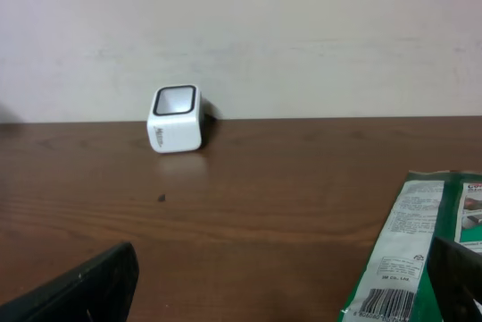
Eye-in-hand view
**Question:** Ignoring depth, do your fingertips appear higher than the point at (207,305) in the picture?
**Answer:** yes

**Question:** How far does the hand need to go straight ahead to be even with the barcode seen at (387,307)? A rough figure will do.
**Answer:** roughly 8cm

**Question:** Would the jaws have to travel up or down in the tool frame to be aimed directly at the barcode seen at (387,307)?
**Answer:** down

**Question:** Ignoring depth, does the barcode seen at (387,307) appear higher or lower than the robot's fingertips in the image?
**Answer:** lower

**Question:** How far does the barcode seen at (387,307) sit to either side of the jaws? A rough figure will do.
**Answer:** right: 8cm

